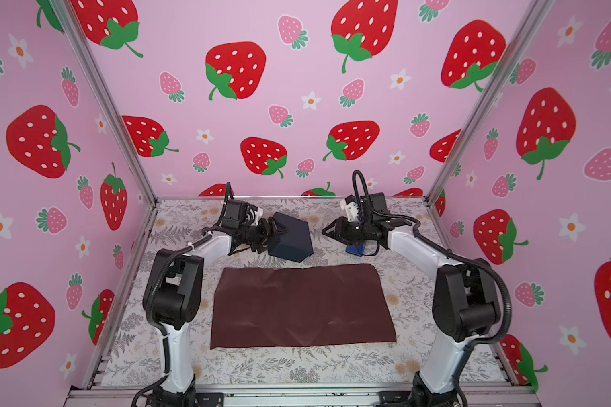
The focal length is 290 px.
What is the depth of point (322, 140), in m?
1.070
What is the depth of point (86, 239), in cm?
84.9
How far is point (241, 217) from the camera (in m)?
0.840
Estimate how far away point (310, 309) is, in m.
0.927
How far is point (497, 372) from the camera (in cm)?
81.7
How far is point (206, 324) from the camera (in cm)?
90.2
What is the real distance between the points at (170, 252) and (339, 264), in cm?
64.0
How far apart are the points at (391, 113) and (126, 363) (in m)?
1.134
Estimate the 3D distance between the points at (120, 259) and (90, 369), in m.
0.351
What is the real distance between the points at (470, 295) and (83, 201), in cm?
97.4
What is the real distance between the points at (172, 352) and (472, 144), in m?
1.136
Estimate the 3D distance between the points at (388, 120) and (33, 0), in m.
1.019
